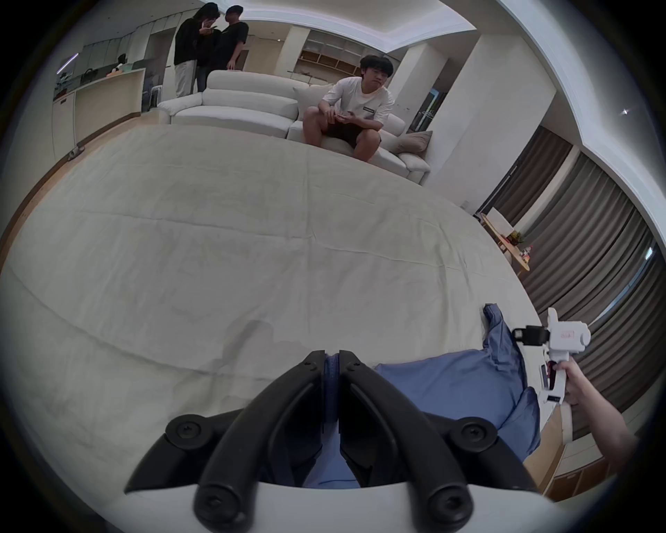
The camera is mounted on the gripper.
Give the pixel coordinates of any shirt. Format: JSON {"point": [451, 382]}
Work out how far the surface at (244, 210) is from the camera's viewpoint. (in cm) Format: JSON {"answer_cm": 32.5}
